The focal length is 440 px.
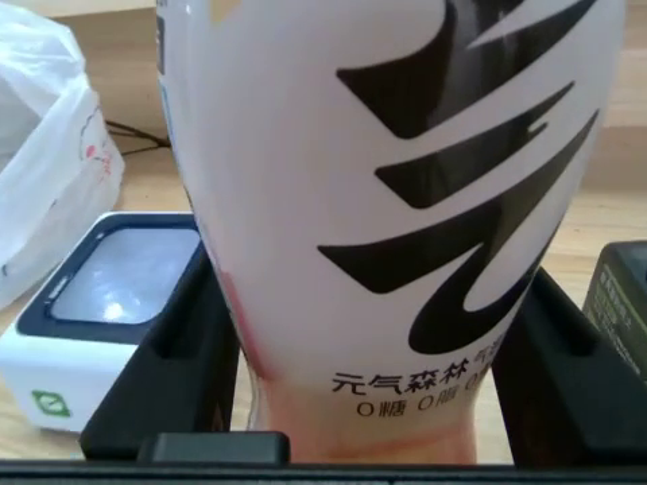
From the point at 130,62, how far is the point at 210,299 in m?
0.57

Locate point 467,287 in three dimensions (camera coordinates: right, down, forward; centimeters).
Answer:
(2.2, 0.7, 6.6)

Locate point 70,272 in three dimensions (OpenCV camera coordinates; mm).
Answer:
(-140, 17, 241)

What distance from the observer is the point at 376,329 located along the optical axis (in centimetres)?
6.8

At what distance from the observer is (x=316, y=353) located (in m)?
0.07

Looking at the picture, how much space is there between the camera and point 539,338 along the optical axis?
84mm

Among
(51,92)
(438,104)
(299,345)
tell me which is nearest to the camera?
(438,104)

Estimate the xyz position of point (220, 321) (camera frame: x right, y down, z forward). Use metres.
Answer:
(-0.021, 0.016, 0.089)

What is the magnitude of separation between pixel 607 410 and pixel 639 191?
335mm

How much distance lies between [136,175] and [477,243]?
1.602 feet

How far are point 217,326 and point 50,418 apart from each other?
7.59 inches

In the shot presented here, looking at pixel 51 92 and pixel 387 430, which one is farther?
pixel 51 92

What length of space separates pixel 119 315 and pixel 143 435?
0.16 meters

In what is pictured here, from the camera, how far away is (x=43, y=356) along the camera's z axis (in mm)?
201

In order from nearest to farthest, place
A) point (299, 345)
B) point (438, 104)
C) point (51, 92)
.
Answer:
point (438, 104) < point (299, 345) < point (51, 92)

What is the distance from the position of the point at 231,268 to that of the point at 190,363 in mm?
22

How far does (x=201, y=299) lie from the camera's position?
0.310 feet

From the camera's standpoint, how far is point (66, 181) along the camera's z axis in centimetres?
33.0

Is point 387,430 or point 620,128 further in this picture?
point 620,128

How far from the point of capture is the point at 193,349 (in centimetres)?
8.4

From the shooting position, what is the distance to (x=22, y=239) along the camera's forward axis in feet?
1.02

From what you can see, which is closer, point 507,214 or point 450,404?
point 507,214

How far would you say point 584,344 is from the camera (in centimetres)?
8.2
